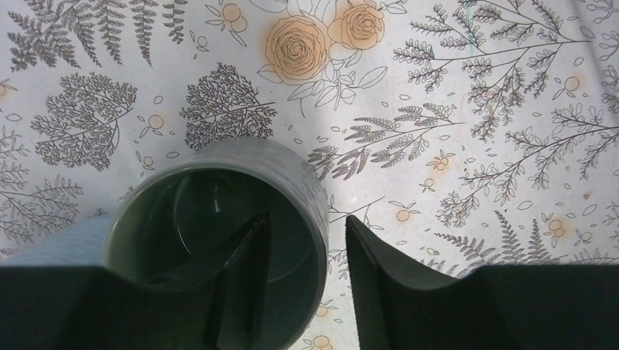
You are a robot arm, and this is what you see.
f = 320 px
Query: How far does the camera sit from the ribbed grey mug located at x=239, y=160 (meters)?
Result: About 0.127 m
Query: Which way should I jog the tool to line it up with the ribbed grey mug located at x=239, y=160, left or right?
Result: Left
